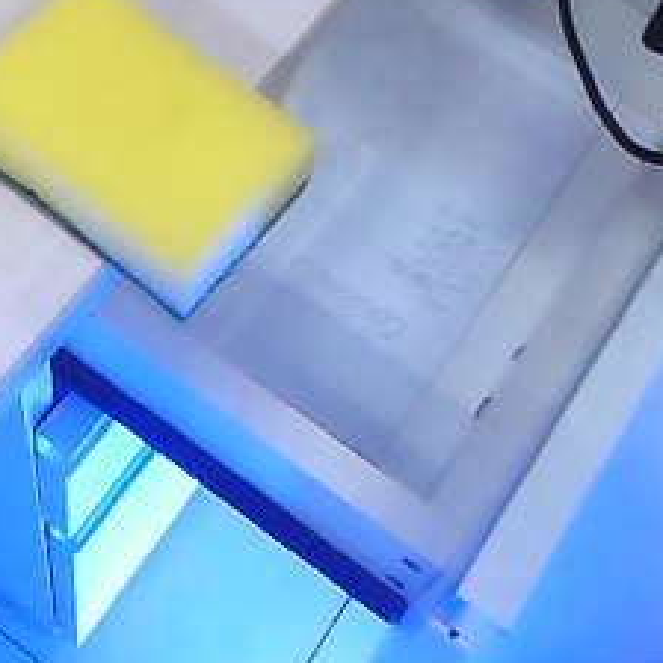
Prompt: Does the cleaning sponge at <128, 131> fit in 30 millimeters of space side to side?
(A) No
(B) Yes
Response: A

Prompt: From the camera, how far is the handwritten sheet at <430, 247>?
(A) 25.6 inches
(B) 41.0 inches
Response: A

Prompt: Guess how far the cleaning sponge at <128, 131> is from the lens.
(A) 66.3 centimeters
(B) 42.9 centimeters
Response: B

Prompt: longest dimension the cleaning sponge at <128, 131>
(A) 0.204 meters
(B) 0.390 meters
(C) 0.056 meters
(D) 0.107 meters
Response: D

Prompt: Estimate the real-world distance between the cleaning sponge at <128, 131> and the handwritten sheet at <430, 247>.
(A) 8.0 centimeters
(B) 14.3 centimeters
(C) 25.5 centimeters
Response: C

